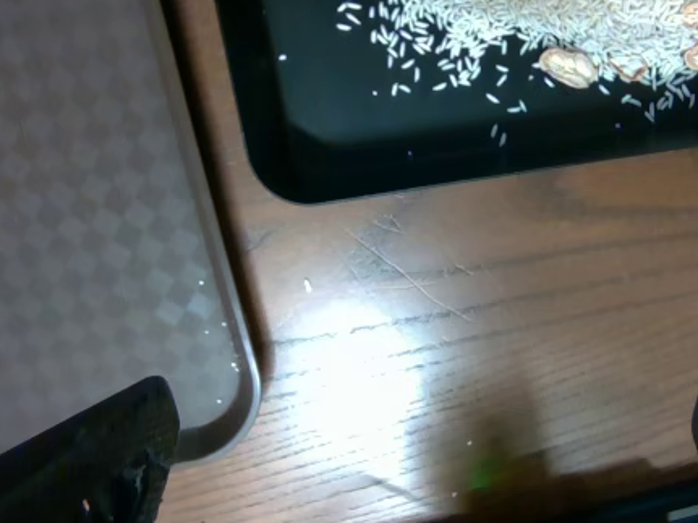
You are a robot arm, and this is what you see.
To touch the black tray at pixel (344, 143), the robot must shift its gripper 4.1 cm left, 0.2 cm up and 18.2 cm forward.
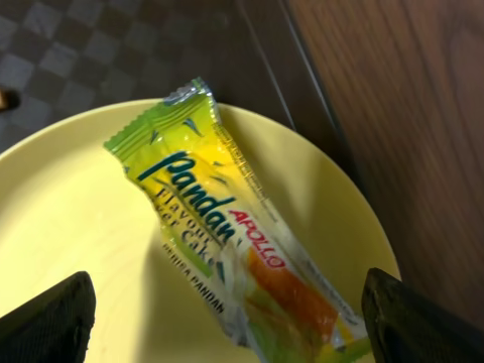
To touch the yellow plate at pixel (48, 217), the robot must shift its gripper 6.3 cm left, 0.9 cm up and 3.1 cm forward.
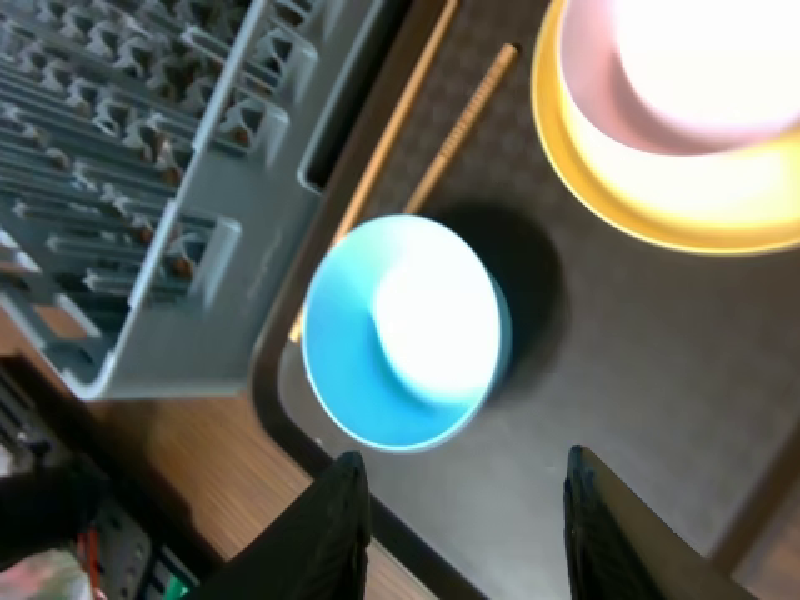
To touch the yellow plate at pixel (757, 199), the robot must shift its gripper 13.5 cm right, 1.1 cm up and 16.7 cm forward.
